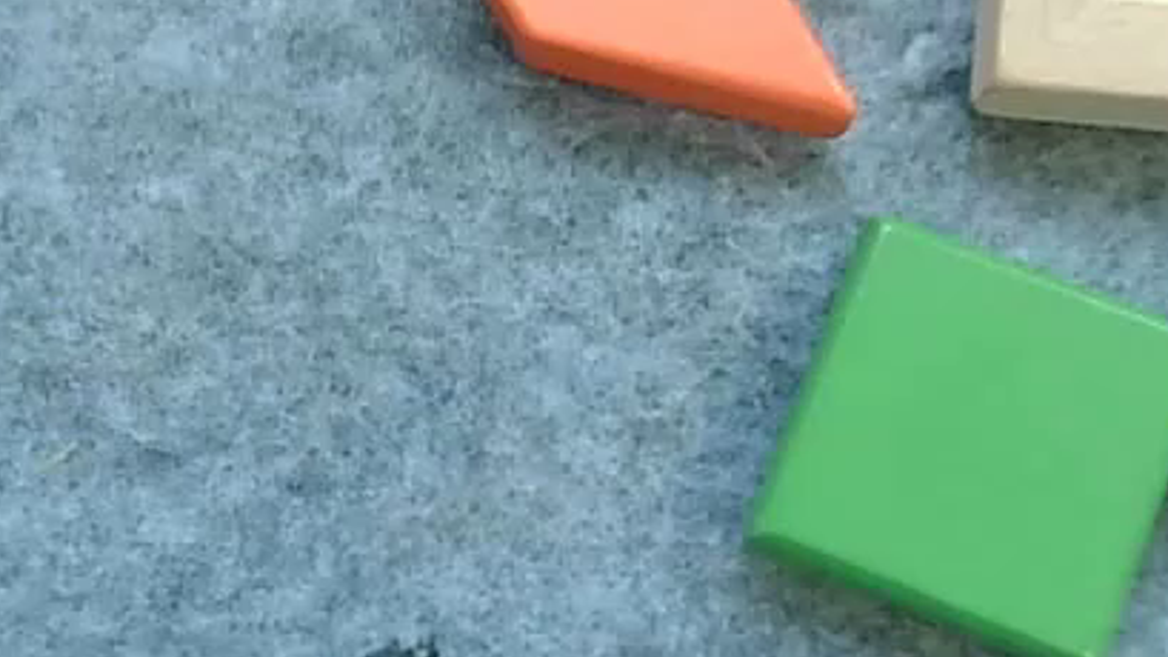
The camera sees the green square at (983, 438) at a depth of 12 cm.
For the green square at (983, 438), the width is 3 cm.
